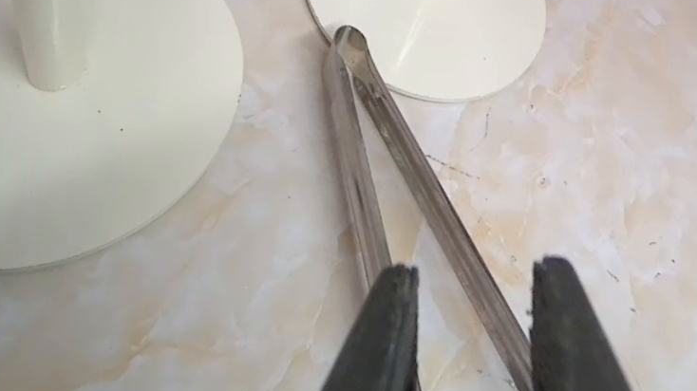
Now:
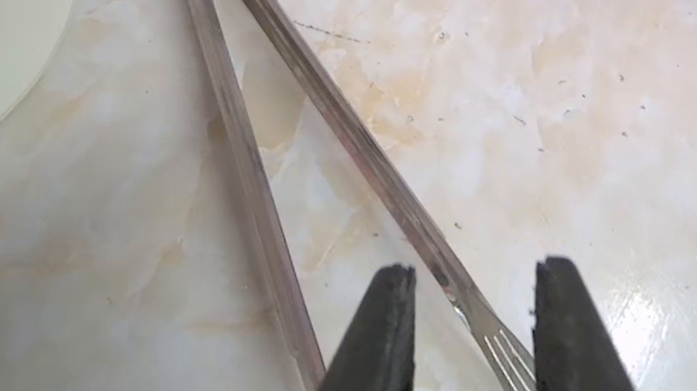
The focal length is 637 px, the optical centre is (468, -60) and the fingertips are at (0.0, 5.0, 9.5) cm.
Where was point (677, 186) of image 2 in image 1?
out of view
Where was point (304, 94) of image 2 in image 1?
[422, 220]
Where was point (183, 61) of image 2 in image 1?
[322, 172]
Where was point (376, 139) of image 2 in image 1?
[489, 270]
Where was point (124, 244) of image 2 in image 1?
[262, 340]
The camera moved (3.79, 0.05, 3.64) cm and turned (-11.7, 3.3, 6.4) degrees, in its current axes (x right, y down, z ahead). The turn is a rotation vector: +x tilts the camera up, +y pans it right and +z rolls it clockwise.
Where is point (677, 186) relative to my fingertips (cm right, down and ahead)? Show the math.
Same point in image 1: out of view, so can't triangulate
Depth ≈ 28.6 cm
Right of the camera ≈ 9.4 cm
Down from the camera ≈ 10.4 cm
From the fingertips = (right, down, depth) - fingertips = (9.4, 10.4, 28.6) - (0.0, 5.0, 9.5) = (9.4, 5.4, 19.1) cm
Would closing now pinch that exact spot? no
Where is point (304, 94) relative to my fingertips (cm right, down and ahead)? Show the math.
Same point in image 1: (422, 220)
Lens distortion: small
With the camera's turn undone = (422, 220) rotated by (11.7, -3.3, -6.4) degrees = (412, 82)
Disparity in x = 412 - 304 = 108 px
Pixels from centre = 412 - 468 = -56 px
Depth = (focal length * move right - pixels from centre * move ahead) / disparity = (637 * 3.79 - (-56) * 3.64) / 108 = (2414.23 - (-203.84)) / 108 = 2618.07 / 108 = 24.2 cm
Right of the camera ≈ -6.3 cm
Down from the camera ≈ 5.5 cm
From the fingertips = (right, down, depth) - fingertips = (-6.3, 5.5, 24.2) - (0.0, 5.0, 9.5) = (-6.3, 0.5, 14.7) cm
Would closing now pinch that exact spot? no
